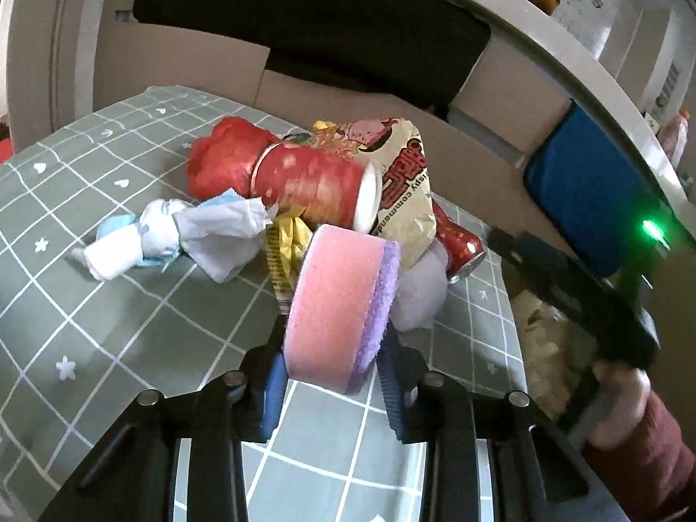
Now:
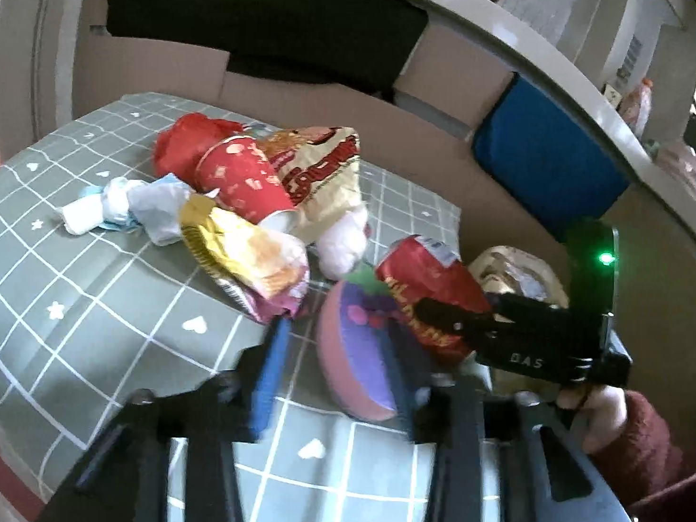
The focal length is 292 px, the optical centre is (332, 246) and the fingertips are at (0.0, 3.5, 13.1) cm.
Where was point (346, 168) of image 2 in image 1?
[415, 189]
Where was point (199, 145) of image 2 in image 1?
[247, 157]
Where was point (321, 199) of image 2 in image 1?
[392, 233]
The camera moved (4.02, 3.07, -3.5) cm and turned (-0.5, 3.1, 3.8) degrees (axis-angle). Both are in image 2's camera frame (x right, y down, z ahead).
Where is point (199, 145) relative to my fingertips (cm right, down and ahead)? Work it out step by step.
In image 1: (247, 157)
Lens distortion: too large to triangulate
Estimated depth ~ 23.6 cm
Right of the camera ~ -12.1 cm
Down from the camera ~ -9.2 cm
From the fingertips = (right, down, depth) - fingertips = (-12.1, -9.2, 23.6) - (0.0, 3.5, 13.1) = (-12.1, -12.7, 10.5) cm
Between the fingers? no
